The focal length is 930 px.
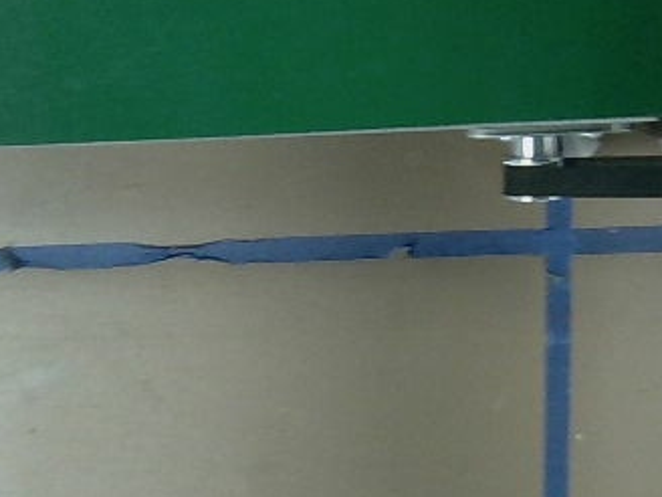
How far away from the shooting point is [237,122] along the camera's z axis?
11.09 inches

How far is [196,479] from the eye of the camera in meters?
0.39

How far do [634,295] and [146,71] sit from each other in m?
0.20

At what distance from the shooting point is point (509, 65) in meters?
0.28

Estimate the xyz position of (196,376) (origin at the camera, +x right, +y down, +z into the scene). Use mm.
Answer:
(-54, 52, 376)

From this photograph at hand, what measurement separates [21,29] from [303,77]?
85mm

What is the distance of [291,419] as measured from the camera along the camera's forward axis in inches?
14.86

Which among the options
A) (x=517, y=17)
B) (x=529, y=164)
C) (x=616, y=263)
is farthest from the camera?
(x=616, y=263)

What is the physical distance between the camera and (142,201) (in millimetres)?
362

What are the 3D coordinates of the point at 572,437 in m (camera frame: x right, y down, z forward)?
(0.097, 0.076, 0.374)

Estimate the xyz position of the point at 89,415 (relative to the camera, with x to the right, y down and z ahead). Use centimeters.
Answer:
(-9.9, 6.8, 38.1)

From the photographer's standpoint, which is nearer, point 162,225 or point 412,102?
point 412,102

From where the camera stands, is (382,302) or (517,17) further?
(382,302)

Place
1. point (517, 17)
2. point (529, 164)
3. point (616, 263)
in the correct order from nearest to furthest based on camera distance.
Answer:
point (517, 17) < point (529, 164) < point (616, 263)

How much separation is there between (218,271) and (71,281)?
0.06 metres

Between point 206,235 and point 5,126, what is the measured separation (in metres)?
0.10

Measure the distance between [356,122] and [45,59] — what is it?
0.09 m

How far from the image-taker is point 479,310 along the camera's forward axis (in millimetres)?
365

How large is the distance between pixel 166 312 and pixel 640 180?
7.28 inches

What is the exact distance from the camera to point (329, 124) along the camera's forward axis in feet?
0.92

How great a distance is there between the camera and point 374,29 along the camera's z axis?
277mm

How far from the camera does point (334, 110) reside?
280 mm
